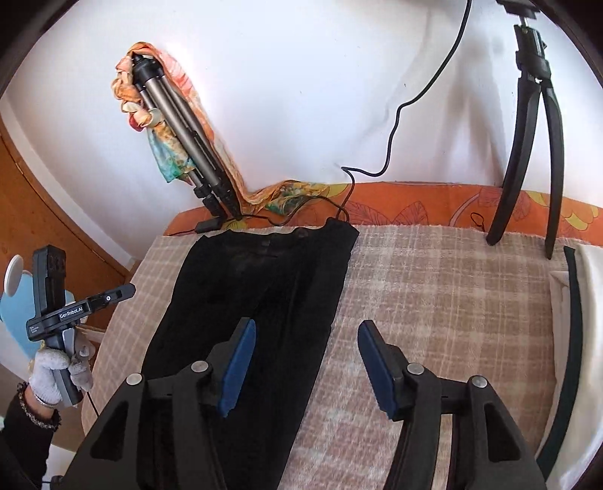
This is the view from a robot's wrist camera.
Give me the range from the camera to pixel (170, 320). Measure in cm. 26.3 centimetres
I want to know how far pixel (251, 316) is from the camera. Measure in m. 0.219 metres
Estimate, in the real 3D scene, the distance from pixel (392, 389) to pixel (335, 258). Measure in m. 0.158 metres
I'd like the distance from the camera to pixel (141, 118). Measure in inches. 8.0 inches
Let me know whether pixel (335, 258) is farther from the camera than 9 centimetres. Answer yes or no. Yes
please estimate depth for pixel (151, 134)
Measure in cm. 23.3 centimetres
